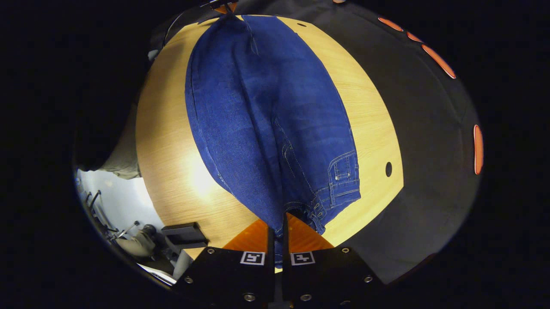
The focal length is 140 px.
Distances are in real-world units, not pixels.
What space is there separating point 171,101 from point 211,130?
13.9cm

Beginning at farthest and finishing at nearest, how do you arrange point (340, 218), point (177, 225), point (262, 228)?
point (340, 218) → point (177, 225) → point (262, 228)

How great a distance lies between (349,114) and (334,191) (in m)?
0.206

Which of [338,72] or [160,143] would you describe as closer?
[160,143]

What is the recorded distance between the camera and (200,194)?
7.17 inches

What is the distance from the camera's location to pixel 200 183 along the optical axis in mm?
183

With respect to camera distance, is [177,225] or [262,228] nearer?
[262,228]

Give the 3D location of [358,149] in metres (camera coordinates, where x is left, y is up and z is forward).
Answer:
(-0.193, 0.022, 0.282)

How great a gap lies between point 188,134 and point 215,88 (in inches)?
3.54

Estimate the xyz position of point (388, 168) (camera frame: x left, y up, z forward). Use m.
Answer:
(-0.369, -0.038, 0.337)

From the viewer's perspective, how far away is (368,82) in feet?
1.141

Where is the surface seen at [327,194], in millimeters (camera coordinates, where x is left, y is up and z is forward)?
(-92, -75, 226)

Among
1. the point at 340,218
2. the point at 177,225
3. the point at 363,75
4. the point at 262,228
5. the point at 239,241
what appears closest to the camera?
the point at 239,241

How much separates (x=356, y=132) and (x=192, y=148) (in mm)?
338

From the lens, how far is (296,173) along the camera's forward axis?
0.694ft

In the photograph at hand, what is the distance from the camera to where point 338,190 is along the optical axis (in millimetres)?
238

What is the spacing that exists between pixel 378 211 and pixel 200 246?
476 mm

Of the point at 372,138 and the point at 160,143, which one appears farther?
the point at 372,138

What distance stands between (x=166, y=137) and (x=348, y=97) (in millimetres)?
407

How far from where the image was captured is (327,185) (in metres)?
0.227

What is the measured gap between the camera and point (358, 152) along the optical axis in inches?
11.04

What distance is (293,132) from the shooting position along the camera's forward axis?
208mm

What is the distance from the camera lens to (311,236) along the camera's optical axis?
0.089 metres
